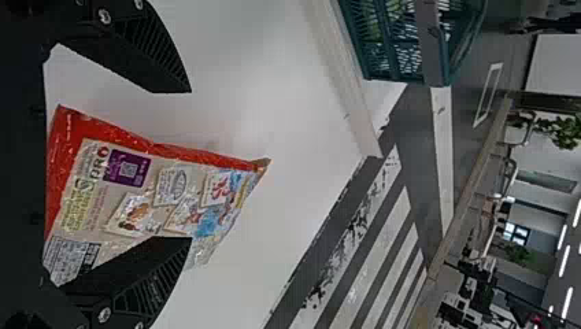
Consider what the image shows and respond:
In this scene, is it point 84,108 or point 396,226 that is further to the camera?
point 396,226

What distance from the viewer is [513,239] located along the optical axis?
1253.6cm

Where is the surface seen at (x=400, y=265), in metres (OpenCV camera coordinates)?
(1.445, 1.398, 4.058)

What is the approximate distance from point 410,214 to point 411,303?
8.099 feet

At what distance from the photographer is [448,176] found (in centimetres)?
483.4

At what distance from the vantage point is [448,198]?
5301 mm

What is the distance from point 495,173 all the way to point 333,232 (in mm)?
7379

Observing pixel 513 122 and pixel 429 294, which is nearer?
pixel 429 294

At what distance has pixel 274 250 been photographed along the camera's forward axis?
1.732ft

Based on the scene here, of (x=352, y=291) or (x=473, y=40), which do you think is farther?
(x=352, y=291)

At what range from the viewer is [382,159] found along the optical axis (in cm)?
264.8

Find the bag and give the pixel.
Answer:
(150, 185)

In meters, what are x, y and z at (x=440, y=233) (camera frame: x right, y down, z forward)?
(2.776, 1.348, 5.658)

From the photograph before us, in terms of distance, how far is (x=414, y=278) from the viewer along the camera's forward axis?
495.0 cm

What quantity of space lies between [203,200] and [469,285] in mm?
9333

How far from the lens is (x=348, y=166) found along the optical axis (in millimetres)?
654

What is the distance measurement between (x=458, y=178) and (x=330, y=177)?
5699mm

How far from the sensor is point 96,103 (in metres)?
0.268
